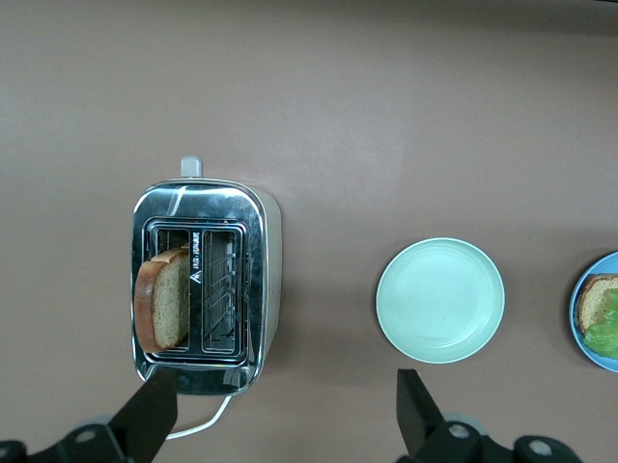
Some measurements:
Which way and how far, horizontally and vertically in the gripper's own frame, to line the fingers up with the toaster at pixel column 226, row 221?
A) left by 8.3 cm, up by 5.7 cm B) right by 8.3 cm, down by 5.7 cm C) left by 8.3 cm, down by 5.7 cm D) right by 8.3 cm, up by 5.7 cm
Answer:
A
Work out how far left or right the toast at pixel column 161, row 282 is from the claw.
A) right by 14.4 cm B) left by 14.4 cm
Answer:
B
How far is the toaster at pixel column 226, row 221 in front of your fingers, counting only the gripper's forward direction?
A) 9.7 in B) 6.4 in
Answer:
A
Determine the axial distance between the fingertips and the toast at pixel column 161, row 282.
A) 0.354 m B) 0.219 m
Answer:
B
